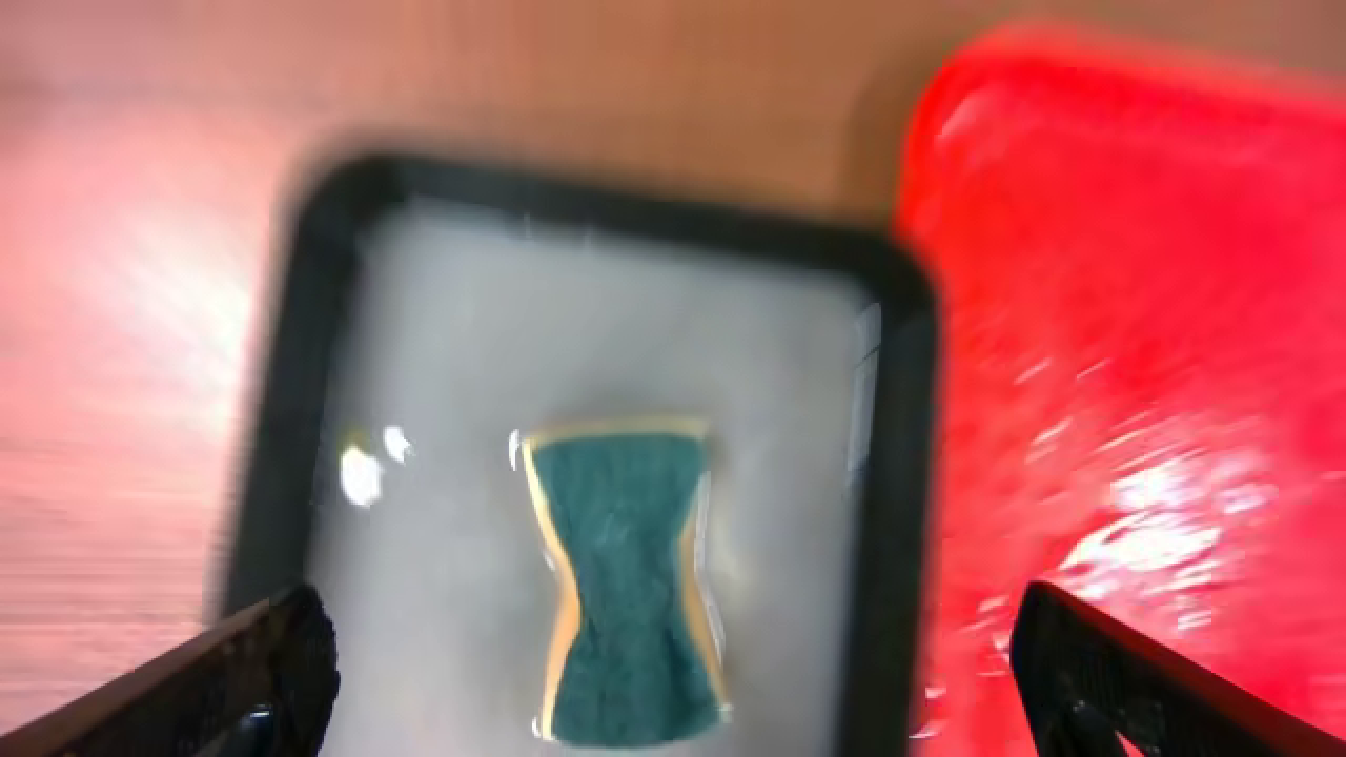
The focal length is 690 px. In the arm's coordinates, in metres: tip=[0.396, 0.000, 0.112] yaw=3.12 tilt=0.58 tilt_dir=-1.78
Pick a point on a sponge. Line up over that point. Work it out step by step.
Sponge: pixel (621, 579)
Where the gripper would land: (627, 540)
Error right in the picture ≈ -0.001 m
Error up in the picture ≈ -0.011 m
Picture right, in the arm's axes = (cos(yaw), sin(yaw)) = (cos(3.12), sin(3.12)) = (-1.000, 0.022)
Picture up, in the arm's axes = (-sin(yaw), cos(yaw)) = (-0.022, -1.000)
Move = error right × picture right + error up × picture up = -0.001 × (-1.000, 0.022) + (-0.011) × (-0.022, -1.000) = (0.001, 0.011) m
Target = tip + move = (0.396, 0.000) + (0.001, 0.011) = (0.397, 0.011) m
Distance to move = √(0.001² + 0.011²) = 0.011 m
Lined up before moving (within 0.02 m)? 0.011 < 0.02, so yes
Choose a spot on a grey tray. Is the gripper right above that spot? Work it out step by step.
Grey tray: pixel (905, 421)
Where the gripper would land: (627, 540)
Error right in the picture ≈ 0.086 m
Error up in the picture ≈ 0.035 m
Picture right, in the arm's axes = (cos(yaw), sin(yaw)) = (cos(3.12), sin(3.12)) = (-1.000, 0.022)
Picture up, in the arm's axes = (-sin(yaw), cos(yaw)) = (-0.022, -1.000)
Move = error right × picture right + error up × picture up = 0.086 × (-1.000, 0.022) + 0.035 × (-0.022, -1.000) = (-0.087, -0.033) m
Target = tip + move = (0.396, 0.000) + (-0.087, -0.033) = (0.309, -0.033) m
Distance to move = √((-0.087)² + (-0.033)²) = 0.093 m
Lined up (within 0.02 m)? 0.093 ≥ 0.02, so no
